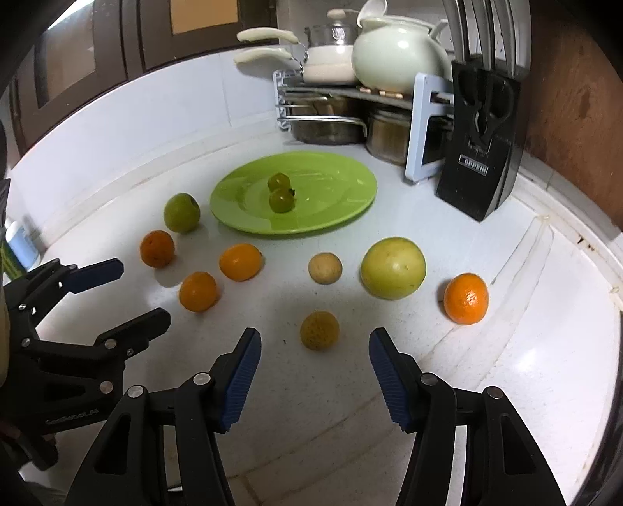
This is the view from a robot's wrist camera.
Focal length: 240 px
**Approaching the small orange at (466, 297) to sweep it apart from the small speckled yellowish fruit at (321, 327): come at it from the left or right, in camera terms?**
Left

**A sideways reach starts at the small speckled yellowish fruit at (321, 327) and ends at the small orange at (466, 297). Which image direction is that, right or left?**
Right

